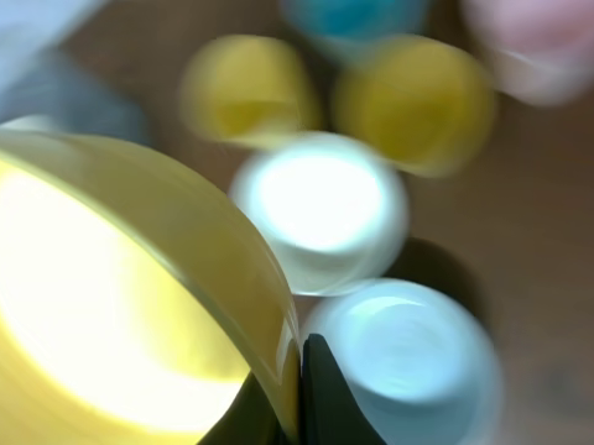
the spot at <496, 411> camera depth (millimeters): 283
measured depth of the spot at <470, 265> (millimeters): 299
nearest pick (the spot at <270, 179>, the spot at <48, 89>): spot at <270, 179>
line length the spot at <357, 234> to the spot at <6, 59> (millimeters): 490
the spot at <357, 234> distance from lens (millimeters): 331
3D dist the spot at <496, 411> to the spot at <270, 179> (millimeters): 248
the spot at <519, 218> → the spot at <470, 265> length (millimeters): 48
